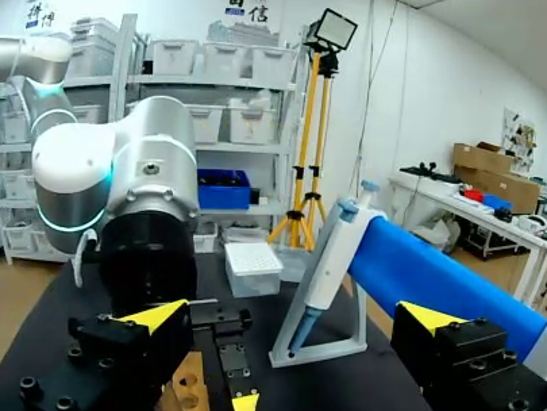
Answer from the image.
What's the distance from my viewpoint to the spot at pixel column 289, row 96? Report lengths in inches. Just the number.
81.3
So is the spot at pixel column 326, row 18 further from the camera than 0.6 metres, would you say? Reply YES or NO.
YES
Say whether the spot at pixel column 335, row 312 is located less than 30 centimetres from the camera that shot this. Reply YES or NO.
NO
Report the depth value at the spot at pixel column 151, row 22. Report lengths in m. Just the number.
1.836
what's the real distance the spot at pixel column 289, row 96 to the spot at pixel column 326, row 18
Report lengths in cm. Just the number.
77.2
